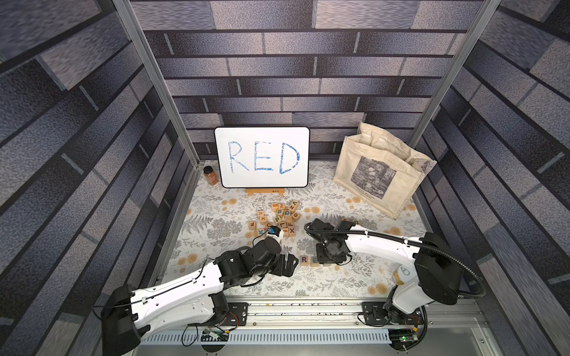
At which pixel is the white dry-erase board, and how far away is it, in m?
(250, 157), 0.984 m
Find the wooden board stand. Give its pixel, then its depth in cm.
(281, 191), 105.8 cm
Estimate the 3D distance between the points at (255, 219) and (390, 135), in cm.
70.4
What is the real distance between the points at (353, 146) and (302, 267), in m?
0.541
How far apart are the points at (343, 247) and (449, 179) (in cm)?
63.4
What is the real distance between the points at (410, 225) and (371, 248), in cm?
56.5
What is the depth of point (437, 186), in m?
0.987
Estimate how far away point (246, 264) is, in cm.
58.4
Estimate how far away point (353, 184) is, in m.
1.035
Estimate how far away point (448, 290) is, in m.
0.433
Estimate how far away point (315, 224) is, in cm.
69.7
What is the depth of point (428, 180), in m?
1.039
